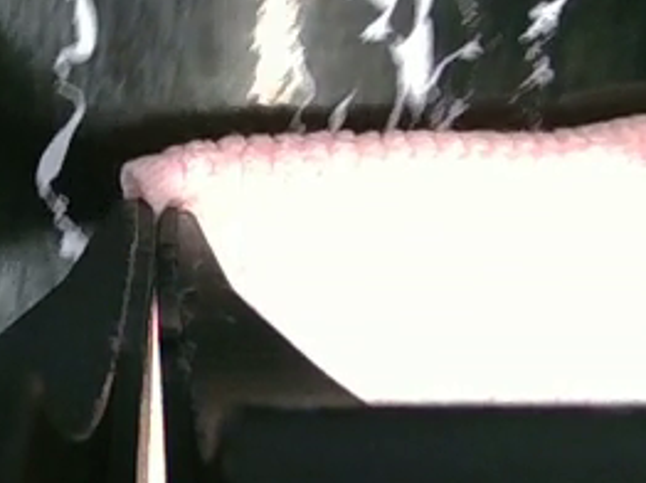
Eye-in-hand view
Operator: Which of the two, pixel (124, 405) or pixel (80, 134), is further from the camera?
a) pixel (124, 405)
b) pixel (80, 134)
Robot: b)
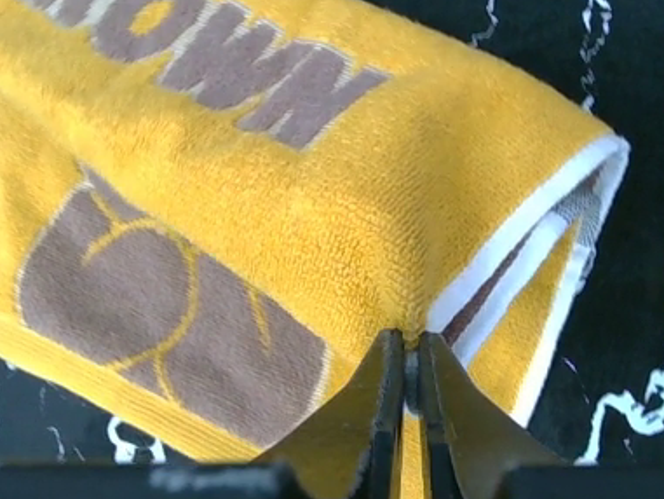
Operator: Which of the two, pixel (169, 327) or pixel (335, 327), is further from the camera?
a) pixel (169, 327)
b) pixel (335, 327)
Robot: a)
